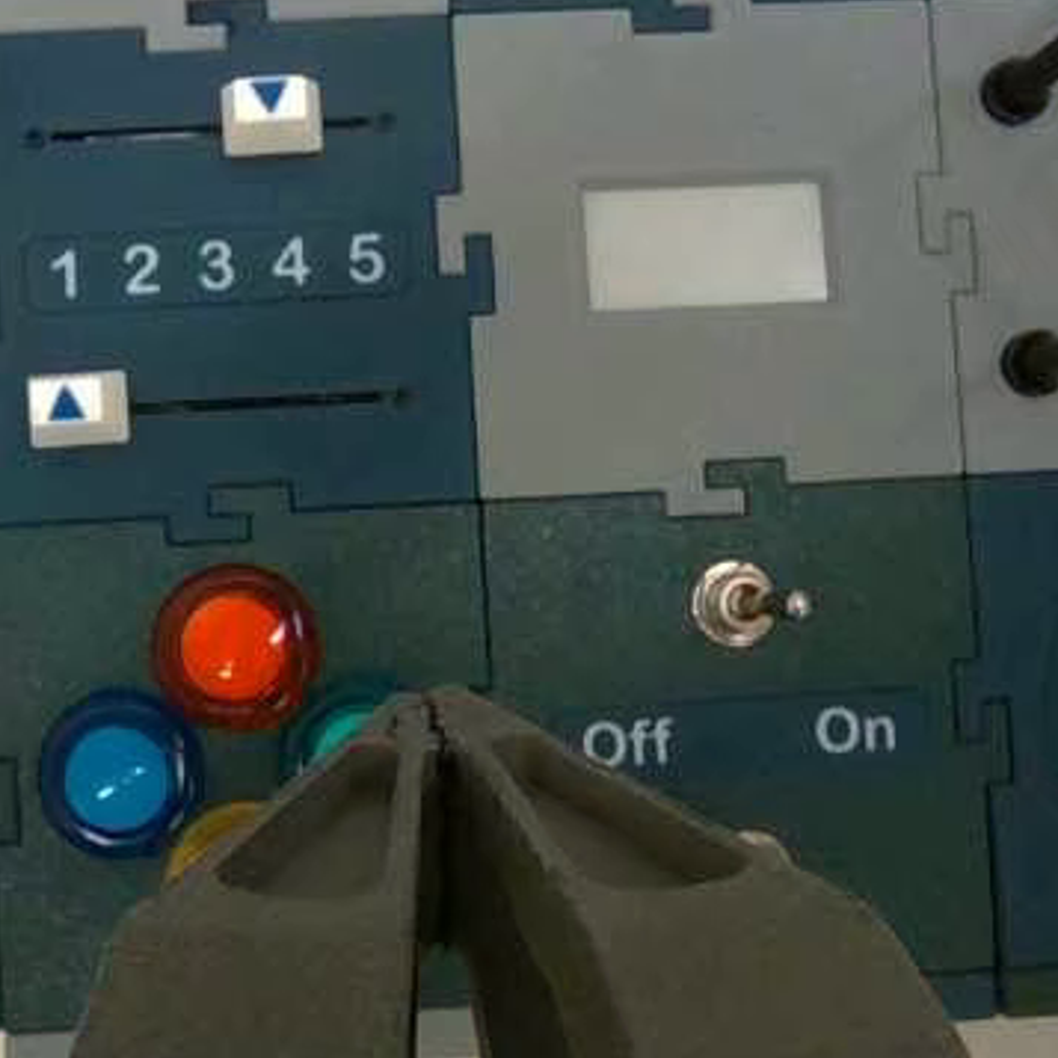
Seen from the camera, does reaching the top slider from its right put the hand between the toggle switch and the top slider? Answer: Yes
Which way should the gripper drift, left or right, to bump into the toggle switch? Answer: Right
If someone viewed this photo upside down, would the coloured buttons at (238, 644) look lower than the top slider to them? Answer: No
